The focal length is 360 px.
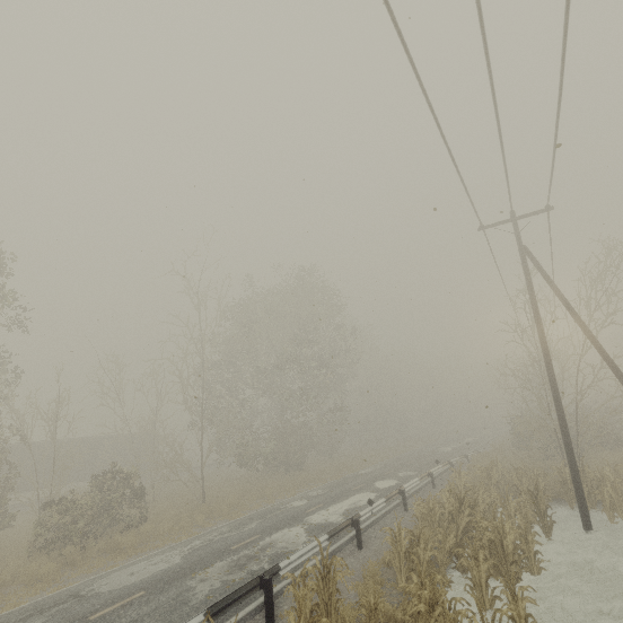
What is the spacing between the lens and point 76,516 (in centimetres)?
1651

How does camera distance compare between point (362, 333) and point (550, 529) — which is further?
point (362, 333)

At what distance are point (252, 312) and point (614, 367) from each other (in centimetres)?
2489

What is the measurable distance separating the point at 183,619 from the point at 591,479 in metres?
17.3

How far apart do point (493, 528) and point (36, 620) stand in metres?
12.6

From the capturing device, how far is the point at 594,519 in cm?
1370

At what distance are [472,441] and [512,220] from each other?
3387 cm

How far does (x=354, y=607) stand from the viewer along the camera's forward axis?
8821 mm

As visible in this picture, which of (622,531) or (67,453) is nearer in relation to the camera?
(622,531)

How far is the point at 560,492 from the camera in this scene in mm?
15562

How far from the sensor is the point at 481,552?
8835mm

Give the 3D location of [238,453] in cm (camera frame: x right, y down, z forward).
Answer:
(-548, 1080, 2778)

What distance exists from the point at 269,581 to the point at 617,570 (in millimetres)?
9608

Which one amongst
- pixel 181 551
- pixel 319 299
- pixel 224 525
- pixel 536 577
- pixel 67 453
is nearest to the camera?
pixel 536 577

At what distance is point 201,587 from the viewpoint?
10.6 meters

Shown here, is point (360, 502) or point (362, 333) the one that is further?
point (362, 333)

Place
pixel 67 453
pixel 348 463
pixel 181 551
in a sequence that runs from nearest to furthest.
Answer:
pixel 181 551 → pixel 67 453 → pixel 348 463

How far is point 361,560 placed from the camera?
11.8 metres
